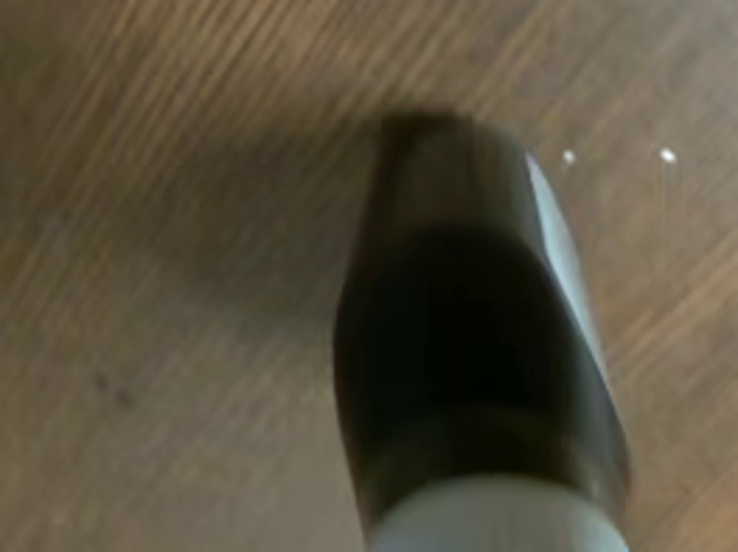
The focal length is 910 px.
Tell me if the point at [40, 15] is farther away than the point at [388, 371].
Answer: Yep
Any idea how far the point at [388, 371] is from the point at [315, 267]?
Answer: ~7.5cm
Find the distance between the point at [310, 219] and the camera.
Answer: ~17.4cm
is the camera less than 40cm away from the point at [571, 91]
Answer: Yep
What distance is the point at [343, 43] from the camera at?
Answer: ~15.9cm
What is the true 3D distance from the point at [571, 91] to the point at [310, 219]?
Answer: ~5.4cm
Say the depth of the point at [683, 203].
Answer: ~16.5cm
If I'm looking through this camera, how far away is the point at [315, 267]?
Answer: ~17.8cm
